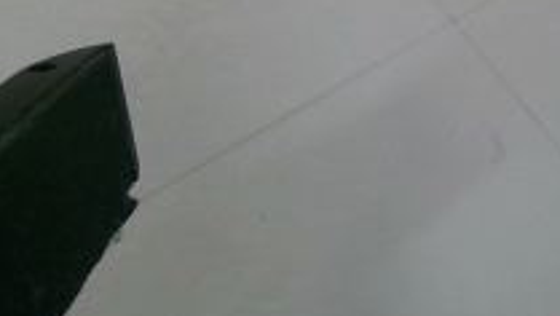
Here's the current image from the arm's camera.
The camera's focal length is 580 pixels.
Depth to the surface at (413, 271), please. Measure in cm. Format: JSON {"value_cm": 17.4}
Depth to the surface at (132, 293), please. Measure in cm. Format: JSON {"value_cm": 17.3}
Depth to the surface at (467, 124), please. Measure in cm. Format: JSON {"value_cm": 19.1}
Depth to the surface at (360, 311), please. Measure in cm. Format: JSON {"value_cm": 17.0}
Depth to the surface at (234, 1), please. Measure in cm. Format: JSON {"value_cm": 20.8}
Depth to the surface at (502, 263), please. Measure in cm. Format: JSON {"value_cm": 17.4}
